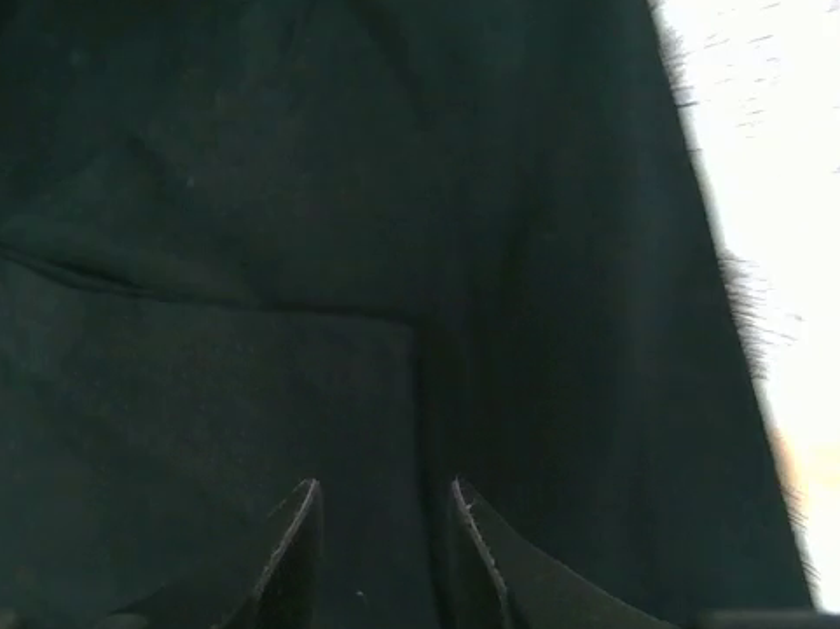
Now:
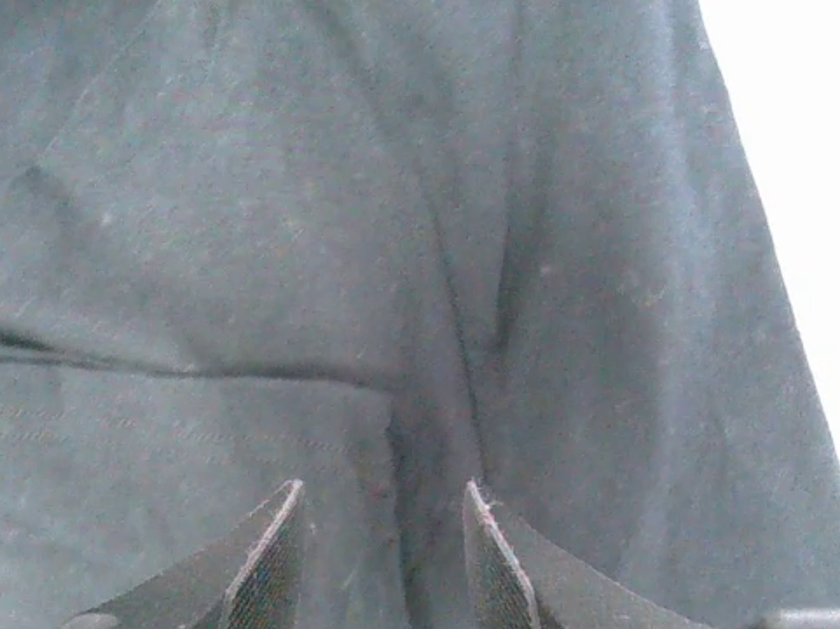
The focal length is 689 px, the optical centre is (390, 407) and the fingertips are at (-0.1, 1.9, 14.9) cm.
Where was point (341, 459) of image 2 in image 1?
[372, 380]
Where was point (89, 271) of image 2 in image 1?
[177, 223]
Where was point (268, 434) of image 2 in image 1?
[313, 359]
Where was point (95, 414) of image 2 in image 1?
[172, 340]
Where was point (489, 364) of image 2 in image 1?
[494, 309]
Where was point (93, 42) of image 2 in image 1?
[191, 42]
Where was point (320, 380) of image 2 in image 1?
[358, 316]
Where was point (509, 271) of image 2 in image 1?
[512, 242]
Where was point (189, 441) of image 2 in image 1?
[248, 364]
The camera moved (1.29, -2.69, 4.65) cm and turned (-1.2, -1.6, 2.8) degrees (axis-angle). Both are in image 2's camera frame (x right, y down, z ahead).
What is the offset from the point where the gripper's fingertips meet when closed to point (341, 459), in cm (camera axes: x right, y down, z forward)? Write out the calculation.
In image 1: (372, 380)
Lens distortion: small
Corrected for the turn = (372, 380) rotated by (1.2, 1.6, -2.8) degrees = (390, 366)
Shift in y = 366 − 459 = -93 px
Pixels from centre = 366 − 407 = -41 px
Depth = (focal length × move down − pixels from centre × move ahead) / shift = (689 × (-2.69) − (-41) × 4.65) / (-93) = (-1853.41 − (-190.65)) / (-93) = -1662.76 / (-93) = 17.9 cm
Right of the camera = (x − centre x) × depth / focal length = (341 − 390) × 17.9 / 689 = -1.3 cm
Down from the camera = (y − centre y) × depth / focal length = (459 − 407) × 17.9 / 689 = 1.4 cm
From the fingertips = (right, down, depth) − fingertips = (-1.3, 1.4, 17.9) − (-0.1, 1.9, 14.9) = (-1.2, -0.5, 3.0) cm
Is that point where the fingertips would close? no
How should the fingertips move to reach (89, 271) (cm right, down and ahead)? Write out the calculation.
In image 1: (177, 223)
Lens distortion: small
Corrected for the turn = (177, 223) rotated by (1.2, 1.6, -2.8) degrees = (188, 219)
Shift in x = 188 − 89 = 99 px
Pixels from centre = 188 − 390 = -202 px
Depth = (focal length × move right − pixels from centre × move ahead) / shift = (689 × 1.29 − (-202) × 4.65) / 99 = (888.81 − (-939.3)) / 99 = 1828.11 / 99 = 18.5 cm
Right of the camera = (x − centre x) × depth / focal length = (89 − 390) × 18.5 / 689 = -8.1 cm
Down from the camera = (y − centre y) × depth / focal length = (271 − 407) × 18.5 / 689 = -3.7 cm
From the fingertips = (right, down, depth) − fingertips = (-8.1, -3.7, 18.5) − (-0.1, 1.9, 14.9) = (-8.0, -5.6, 3.6) cm
Is that point where the fingertips would close? no
